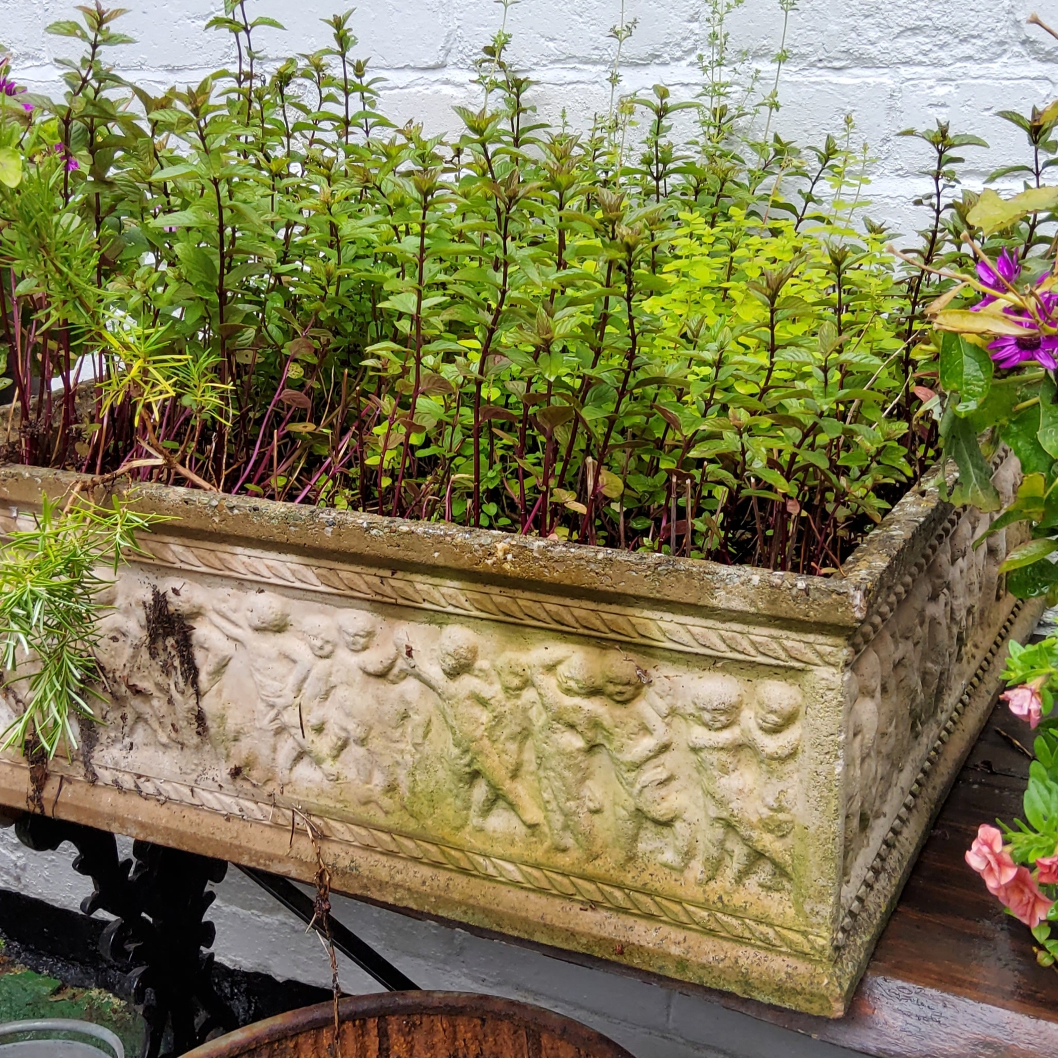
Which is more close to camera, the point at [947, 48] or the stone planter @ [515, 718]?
The stone planter @ [515, 718].
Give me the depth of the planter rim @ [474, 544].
Roughly 82.8 cm.
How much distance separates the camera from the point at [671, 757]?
Roughly 82.4 cm.
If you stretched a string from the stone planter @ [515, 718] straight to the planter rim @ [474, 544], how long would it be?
Roughly 10.4 cm.
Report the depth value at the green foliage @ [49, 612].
Roughly 91.4 cm.
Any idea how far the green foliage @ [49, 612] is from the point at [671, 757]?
Roughly 37.9 cm.
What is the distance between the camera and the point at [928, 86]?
Roughly 123.6 cm.
